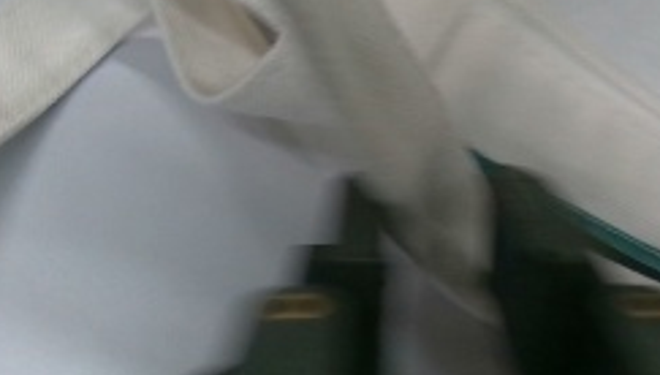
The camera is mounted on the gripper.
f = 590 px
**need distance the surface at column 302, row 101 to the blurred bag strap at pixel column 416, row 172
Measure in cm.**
Approx. 2.8 cm

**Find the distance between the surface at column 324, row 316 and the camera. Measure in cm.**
Approx. 7.1 cm

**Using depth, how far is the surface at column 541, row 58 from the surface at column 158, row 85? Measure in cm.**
Approx. 9.1 cm

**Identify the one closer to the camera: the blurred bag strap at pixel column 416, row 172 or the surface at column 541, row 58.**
The blurred bag strap at pixel column 416, row 172

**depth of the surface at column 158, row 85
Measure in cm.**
Approx. 14.2 cm

